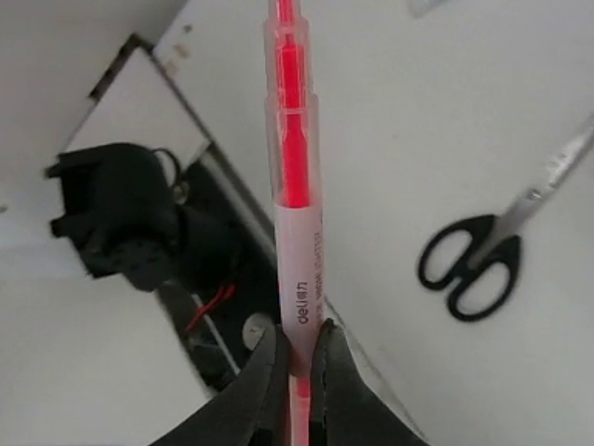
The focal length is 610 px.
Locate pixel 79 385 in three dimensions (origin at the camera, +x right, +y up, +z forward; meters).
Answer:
(-0.212, -0.159, 0.597)

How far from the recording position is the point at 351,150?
18.25 inches

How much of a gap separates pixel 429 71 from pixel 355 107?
64 mm

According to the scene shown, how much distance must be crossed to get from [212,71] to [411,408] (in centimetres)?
37.8

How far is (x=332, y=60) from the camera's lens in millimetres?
501

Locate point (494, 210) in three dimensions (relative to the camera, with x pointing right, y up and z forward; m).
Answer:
(0.123, 0.008, 0.375)

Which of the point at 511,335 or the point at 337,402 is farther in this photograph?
the point at 511,335

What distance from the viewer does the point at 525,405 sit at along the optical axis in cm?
33.0

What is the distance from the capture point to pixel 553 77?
1.231 feet

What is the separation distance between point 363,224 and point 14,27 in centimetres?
44.1

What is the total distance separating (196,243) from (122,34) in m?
0.35

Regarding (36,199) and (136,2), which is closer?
(36,199)

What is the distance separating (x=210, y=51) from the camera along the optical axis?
2.003 feet

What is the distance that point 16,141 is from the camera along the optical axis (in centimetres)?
72.5

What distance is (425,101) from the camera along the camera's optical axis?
17.04 inches

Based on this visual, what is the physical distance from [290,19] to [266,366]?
61 millimetres

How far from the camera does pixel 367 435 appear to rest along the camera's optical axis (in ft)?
0.26

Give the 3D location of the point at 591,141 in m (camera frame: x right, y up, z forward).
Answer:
(0.172, 0.048, 0.349)

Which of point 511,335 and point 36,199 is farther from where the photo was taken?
point 36,199

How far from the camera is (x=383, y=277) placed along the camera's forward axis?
414 millimetres

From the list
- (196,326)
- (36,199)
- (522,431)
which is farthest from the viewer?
(196,326)

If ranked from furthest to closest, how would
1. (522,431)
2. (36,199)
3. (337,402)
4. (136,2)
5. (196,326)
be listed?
1. (136,2)
2. (196,326)
3. (36,199)
4. (522,431)
5. (337,402)

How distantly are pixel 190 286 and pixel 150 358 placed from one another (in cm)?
10.4
